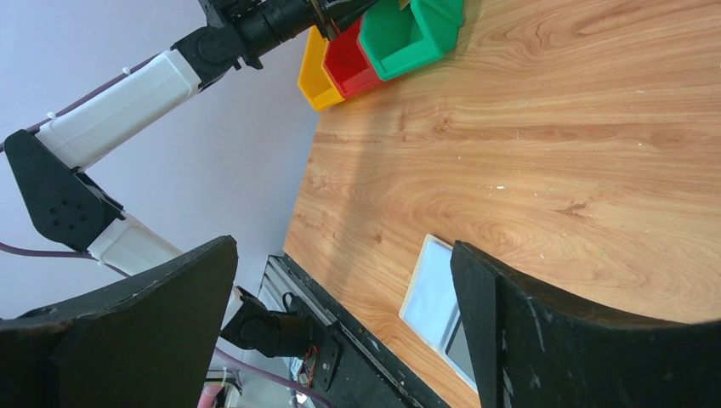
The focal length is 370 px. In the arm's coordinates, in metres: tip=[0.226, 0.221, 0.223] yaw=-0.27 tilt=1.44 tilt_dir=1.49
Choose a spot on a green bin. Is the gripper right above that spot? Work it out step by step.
Green bin: pixel (422, 27)
Spot straight below the gripper: (602, 301)
Gap right in the picture ~ -0.075 m
Gap up in the picture ~ 0.315 m
Picture right, in the arm's axes = (cos(yaw), sin(yaw)) = (cos(-0.27), sin(-0.27)) = (0.964, -0.267)
Picture up, in the arm's axes = (-sin(yaw), cos(yaw)) = (0.267, 0.964)
Move = gap right * picture right + gap up * picture up = -0.075 * (0.964, -0.267) + 0.315 * (0.267, 0.964) = (0.012, 0.324) m
New position = tip + move = (0.226, 0.221) + (0.012, 0.324) = (0.238, 0.545) m
Distance to move = sqrt(0.012**2 + 0.324**2) = 0.324 m
Lined up (within 0.02 m)? 0.324 >= 0.02, so no
